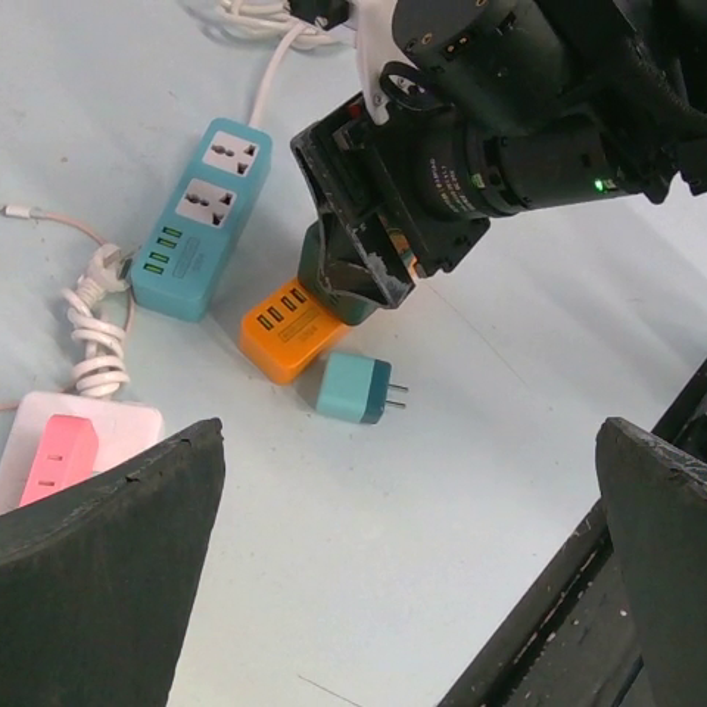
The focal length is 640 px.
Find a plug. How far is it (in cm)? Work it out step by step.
Location: (357, 386)
Edges: (356, 421), (372, 358)
Size in pixels = √((372 − 356)² + (421 − 358)²) = 65 px
Physical size ≈ 4.4 cm
Depth = focal length × physical size / size in pixels = 640 × 4.4 / 65 = 43.3 cm
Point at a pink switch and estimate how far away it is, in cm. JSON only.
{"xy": [65, 452], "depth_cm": 30.5}
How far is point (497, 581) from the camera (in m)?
0.427
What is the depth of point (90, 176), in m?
0.467
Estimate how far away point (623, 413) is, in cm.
51.2
